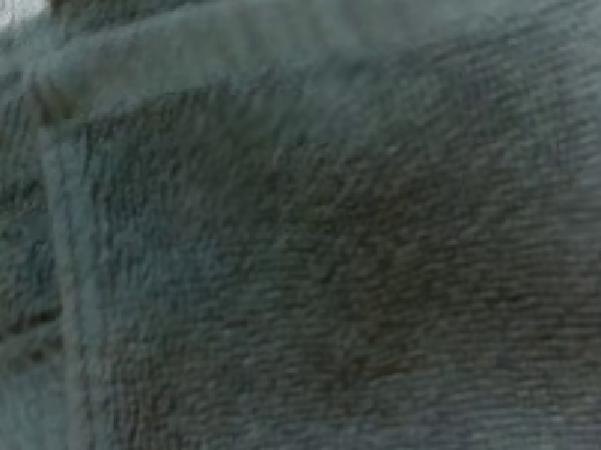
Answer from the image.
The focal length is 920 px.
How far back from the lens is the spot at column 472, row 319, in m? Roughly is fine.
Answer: 0.21 meters
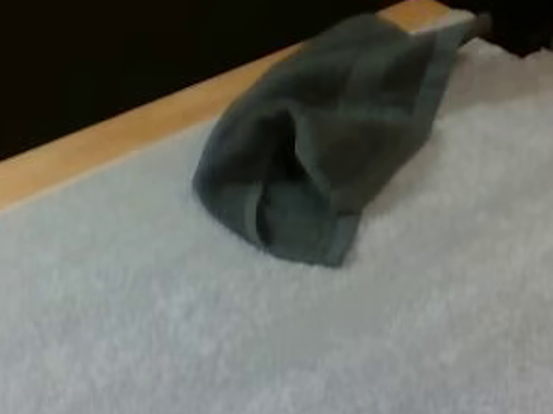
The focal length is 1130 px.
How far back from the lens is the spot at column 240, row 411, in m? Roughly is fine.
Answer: 0.44 meters
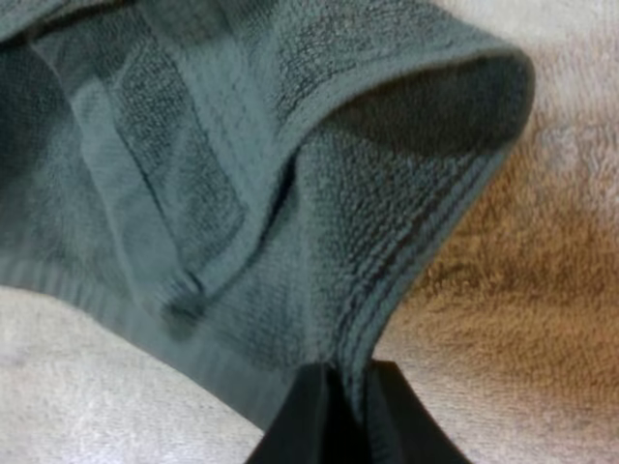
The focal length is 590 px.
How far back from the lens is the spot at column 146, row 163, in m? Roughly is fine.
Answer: 0.17 meters
